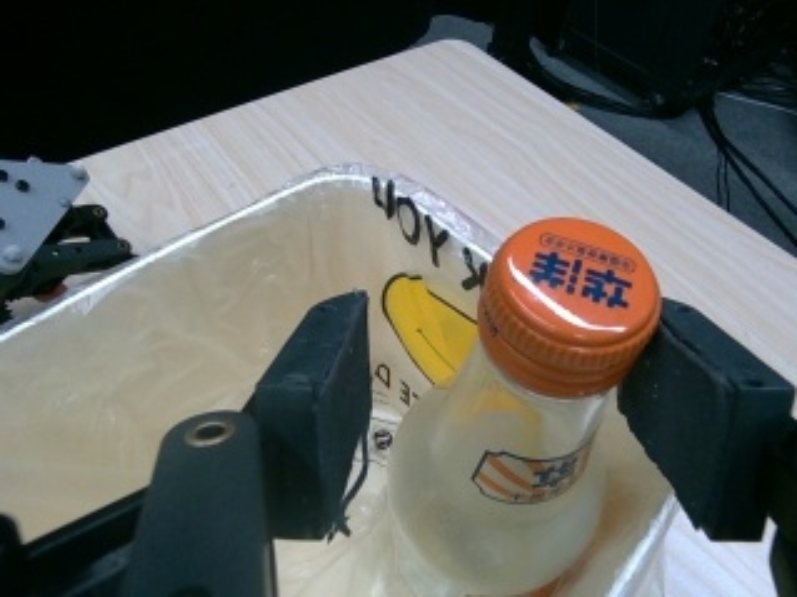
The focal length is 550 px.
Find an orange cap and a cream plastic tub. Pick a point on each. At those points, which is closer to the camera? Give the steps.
Orange cap: at (568, 298), depth ≈ 8.0 cm
Cream plastic tub: at (51, 405), depth ≈ 16.4 cm
Compare the depths: 8.0 < 16.4
Closer: orange cap
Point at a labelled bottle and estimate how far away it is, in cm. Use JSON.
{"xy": [495, 468], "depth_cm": 10.0}
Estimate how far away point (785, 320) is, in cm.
36.4
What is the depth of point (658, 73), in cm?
158.8
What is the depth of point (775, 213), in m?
1.395
